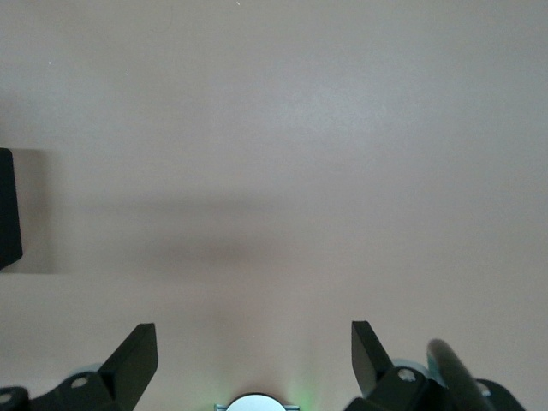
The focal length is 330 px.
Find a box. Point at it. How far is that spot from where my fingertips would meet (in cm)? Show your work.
Where the fingertips would meet: at (254, 327), depth ≈ 16.4 cm
Box: at (7, 205), depth ≈ 62.0 cm
Forward = object depth - fingertip depth = 62.0 - 16.4 = 45.6 cm
Right of the fingertips ≈ -49.7 cm
Down from the fingertips ≈ -6.1 cm
Distance = √(forward² + right² + down²) = √(45.6² + (-49.7)² + (-6.1)²) = 67.7 cm
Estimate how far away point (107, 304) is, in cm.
69.3
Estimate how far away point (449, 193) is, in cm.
64.7
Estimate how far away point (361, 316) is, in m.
0.694
